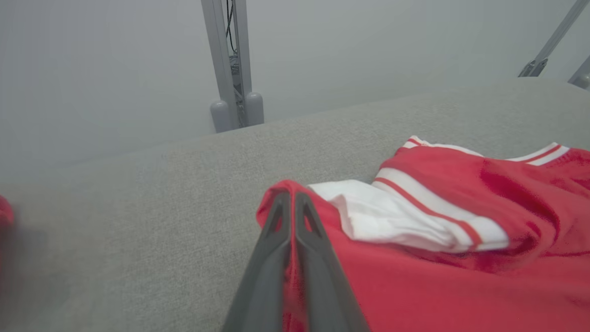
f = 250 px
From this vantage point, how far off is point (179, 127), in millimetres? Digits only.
524
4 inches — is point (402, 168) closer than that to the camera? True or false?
False
